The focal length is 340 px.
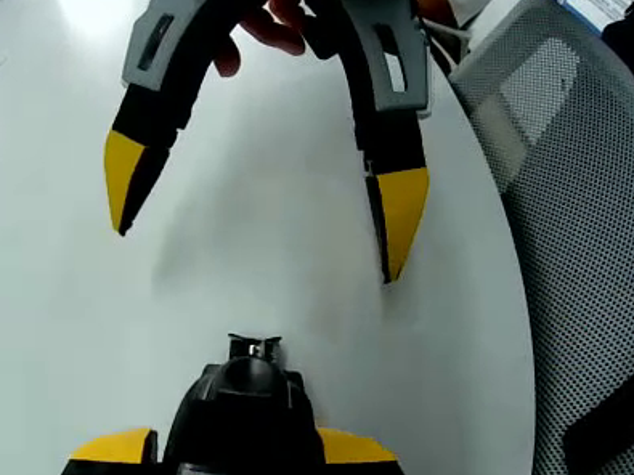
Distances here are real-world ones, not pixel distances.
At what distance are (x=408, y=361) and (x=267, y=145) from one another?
0.565ft

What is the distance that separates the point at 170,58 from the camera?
11.9 centimetres

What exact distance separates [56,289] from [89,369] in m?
0.058

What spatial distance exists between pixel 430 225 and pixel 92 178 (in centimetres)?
24.2

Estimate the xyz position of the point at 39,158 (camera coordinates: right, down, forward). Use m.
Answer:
(-0.224, -0.076, 0.208)

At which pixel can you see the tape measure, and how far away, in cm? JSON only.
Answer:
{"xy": [239, 472], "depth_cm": 6.7}

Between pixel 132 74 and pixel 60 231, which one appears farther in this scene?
pixel 60 231

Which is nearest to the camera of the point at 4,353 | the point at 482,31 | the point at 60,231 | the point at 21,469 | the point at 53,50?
the point at 21,469

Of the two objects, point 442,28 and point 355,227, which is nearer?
point 355,227

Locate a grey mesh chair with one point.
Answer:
[607, 255]

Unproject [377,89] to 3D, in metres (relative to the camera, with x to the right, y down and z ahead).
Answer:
(0.025, -0.056, 0.119)

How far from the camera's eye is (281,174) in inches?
8.94

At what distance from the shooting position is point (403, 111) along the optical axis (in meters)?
0.124

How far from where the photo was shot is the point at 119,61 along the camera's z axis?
28.2cm

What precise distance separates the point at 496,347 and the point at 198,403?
19.2 centimetres

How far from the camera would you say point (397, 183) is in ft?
0.447

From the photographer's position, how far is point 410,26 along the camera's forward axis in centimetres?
11.1

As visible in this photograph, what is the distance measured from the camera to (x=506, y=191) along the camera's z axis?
28.5 cm

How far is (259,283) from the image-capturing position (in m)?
0.188
